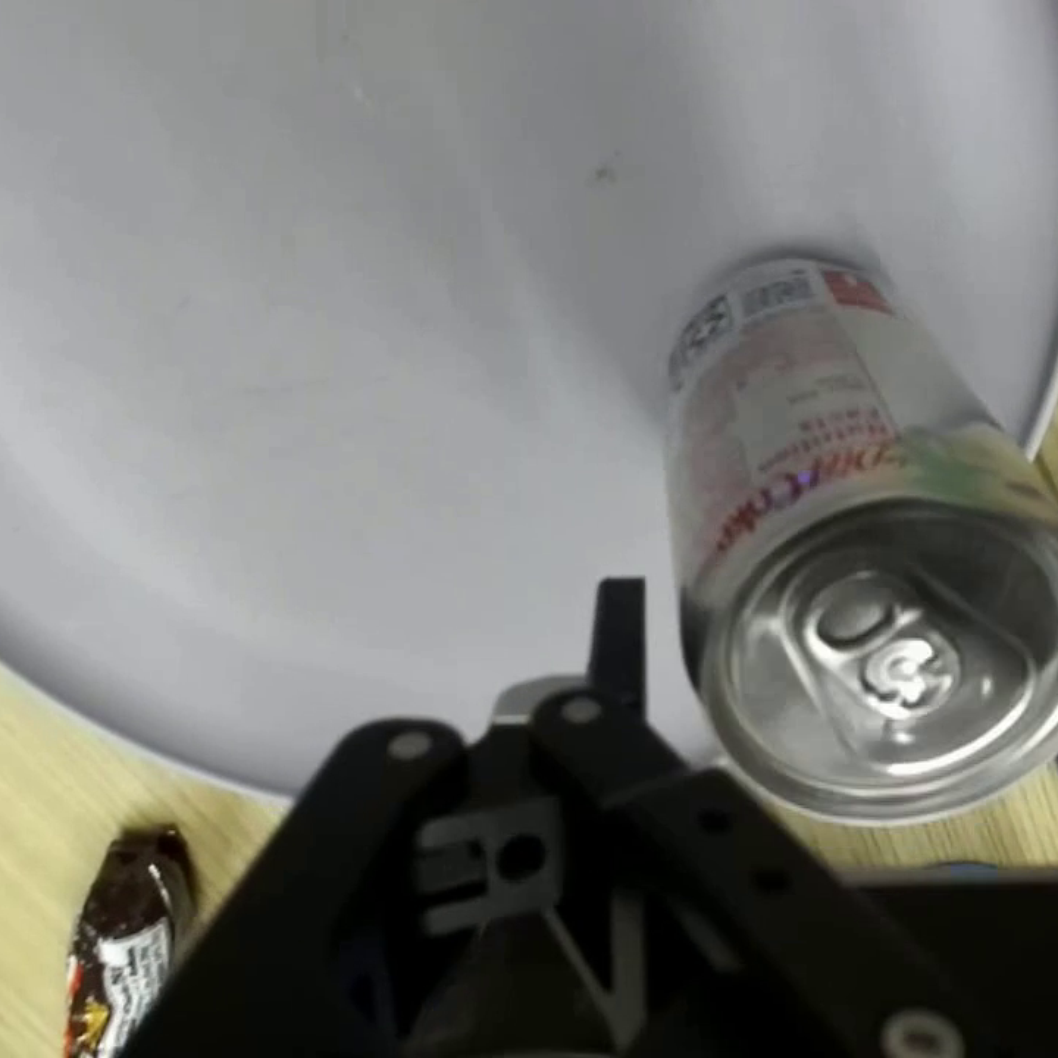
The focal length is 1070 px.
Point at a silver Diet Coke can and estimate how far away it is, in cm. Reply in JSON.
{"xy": [792, 397], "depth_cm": 15.9}
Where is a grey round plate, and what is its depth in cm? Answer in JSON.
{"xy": [263, 369], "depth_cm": 23.0}
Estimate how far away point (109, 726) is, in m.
0.25
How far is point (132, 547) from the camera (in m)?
0.25
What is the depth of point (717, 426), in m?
0.17
